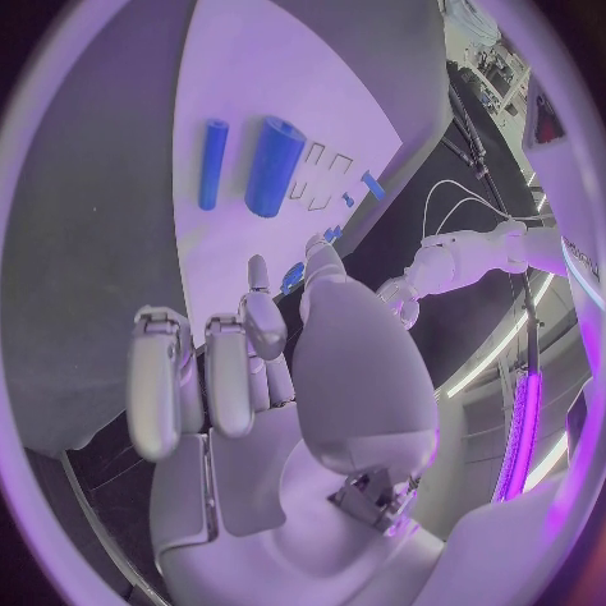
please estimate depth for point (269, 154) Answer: 0.097 m
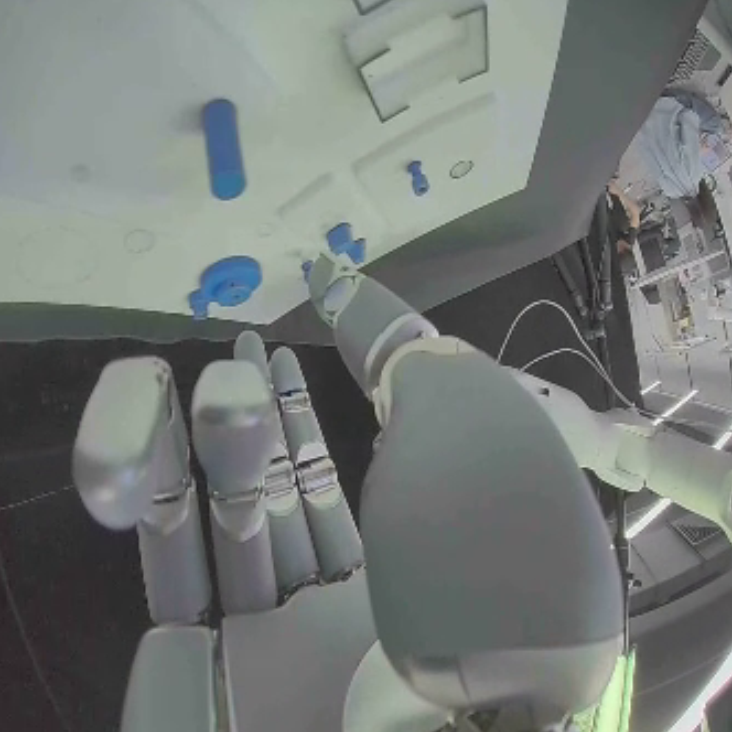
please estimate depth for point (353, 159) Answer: 0.198 m
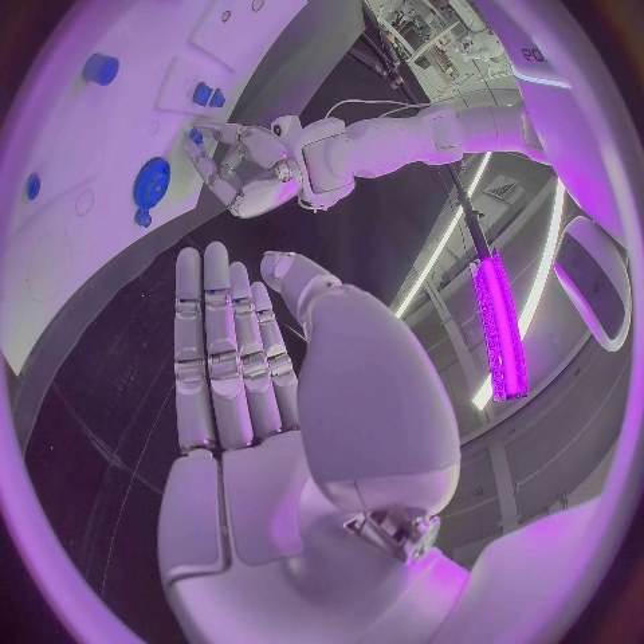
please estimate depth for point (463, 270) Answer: 2.107 m
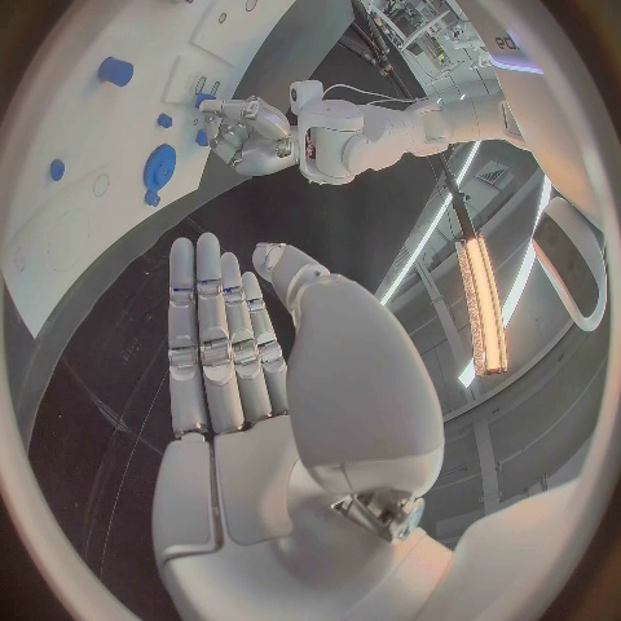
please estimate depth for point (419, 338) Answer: 2.081 m
